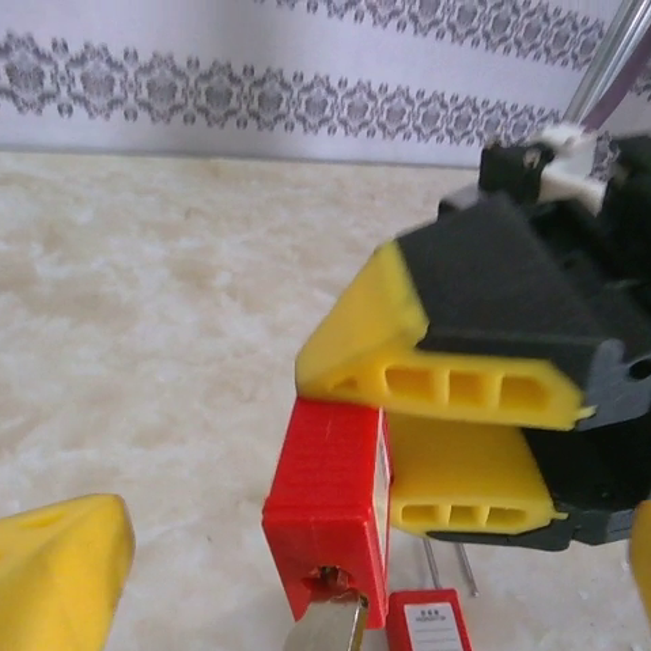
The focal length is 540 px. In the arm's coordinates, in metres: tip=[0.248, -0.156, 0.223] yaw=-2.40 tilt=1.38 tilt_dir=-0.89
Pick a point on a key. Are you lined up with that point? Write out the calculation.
Key: pixel (325, 631)
Going straight down, the gripper lands at: (367, 547)
Offset right in the picture ≈ -0.003 m
Offset up in the picture ≈ -0.009 m
Picture right, in the arm's axes = (cos(yaw), sin(yaw)) = (cos(-2.40), sin(-2.40)) = (-0.737, -0.675)
Picture up, in the arm's axes = (-sin(yaw), cos(yaw)) = (0.675, -0.737)
Move = offset right × picture right + offset up × picture up = -0.003 × (-0.737, -0.675) + (-0.009) × (0.675, -0.737) = (-0.004, 0.009) m
Target = tip + move = (0.248, -0.156) + (-0.004, 0.009) = (0.244, -0.147) m
Distance to move = √((-0.004)² + 0.009²) = 0.010 m
Lined up (within 0.02 m)? 0.010 < 0.02, so yes
